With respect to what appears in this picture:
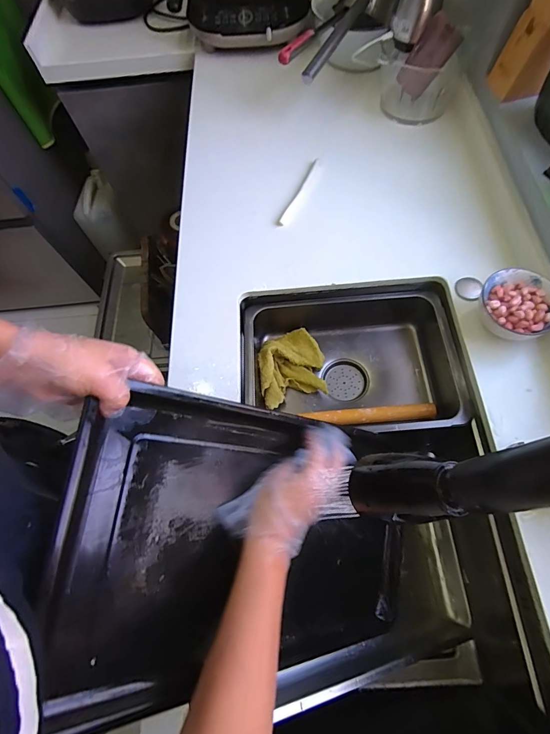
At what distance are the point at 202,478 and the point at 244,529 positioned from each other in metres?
0.07

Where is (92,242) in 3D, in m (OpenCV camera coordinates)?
(-0.778, -0.532, 1.595)

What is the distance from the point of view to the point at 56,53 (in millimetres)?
980

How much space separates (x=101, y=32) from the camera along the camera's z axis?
1.04 m

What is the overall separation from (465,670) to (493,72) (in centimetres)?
102.0

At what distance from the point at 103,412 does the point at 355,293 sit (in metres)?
0.46

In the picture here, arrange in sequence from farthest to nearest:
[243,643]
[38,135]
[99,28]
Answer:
[38,135], [99,28], [243,643]

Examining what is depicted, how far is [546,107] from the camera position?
568 mm

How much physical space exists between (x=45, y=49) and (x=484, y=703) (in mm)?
1652

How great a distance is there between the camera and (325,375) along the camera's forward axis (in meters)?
0.69

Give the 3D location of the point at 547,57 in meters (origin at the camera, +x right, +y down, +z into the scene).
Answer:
(0.443, -0.501, 0.569)

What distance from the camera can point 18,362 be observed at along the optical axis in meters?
0.27

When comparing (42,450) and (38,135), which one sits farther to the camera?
(38,135)

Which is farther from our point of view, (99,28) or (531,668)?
(99,28)

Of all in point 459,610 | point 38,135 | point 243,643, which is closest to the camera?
point 243,643

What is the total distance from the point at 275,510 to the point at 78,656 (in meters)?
0.20

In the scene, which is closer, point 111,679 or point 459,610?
point 111,679

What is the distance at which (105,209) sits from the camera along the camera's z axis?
1.51 meters

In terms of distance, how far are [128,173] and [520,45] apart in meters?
1.41

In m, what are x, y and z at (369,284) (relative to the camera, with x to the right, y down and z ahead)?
(0.165, -0.143, 0.616)

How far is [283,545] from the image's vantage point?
364 mm

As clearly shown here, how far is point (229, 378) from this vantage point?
1.839 feet

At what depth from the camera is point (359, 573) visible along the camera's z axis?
1.659 feet
